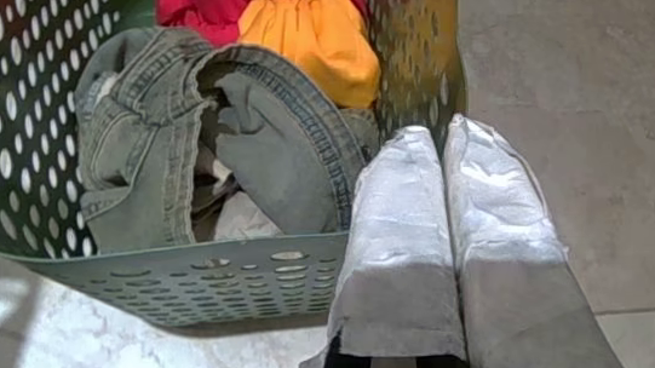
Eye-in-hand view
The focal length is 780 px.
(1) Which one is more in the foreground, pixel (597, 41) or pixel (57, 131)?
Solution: pixel (57, 131)
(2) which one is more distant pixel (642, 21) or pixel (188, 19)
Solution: pixel (642, 21)
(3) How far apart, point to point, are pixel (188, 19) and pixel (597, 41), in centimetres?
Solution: 41.4
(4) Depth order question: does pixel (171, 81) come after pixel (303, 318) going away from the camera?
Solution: Nope
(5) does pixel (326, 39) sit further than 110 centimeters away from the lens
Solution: Nope
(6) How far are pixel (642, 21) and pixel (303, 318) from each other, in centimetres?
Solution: 47.5
